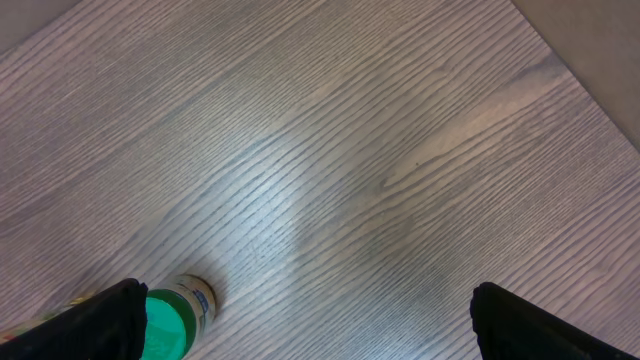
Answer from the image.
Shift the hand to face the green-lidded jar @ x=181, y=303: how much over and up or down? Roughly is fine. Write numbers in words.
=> Left by one hundred sixteen millimetres, then down by one hundred thirty-nine millimetres
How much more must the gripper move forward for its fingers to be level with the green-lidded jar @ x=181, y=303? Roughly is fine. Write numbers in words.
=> One hundred thirty-three millimetres
